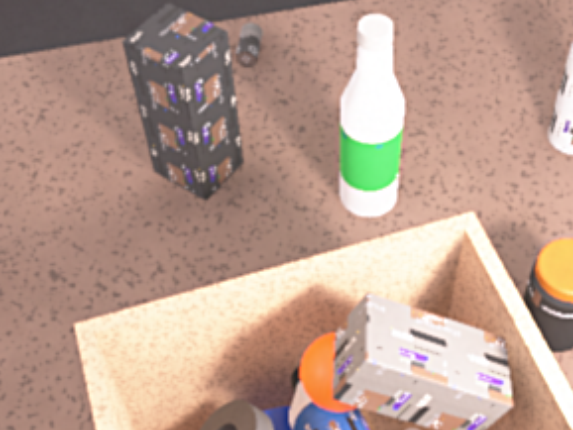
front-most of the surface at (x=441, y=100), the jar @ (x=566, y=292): The jar @ (x=566, y=292).
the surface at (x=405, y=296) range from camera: 0.731 meters.
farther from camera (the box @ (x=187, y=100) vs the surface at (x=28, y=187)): The surface at (x=28, y=187).
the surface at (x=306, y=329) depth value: 0.724 meters.
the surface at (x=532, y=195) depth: 0.977 meters.
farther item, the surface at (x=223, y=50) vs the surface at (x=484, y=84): The surface at (x=484, y=84).
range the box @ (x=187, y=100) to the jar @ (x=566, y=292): 0.384 meters.
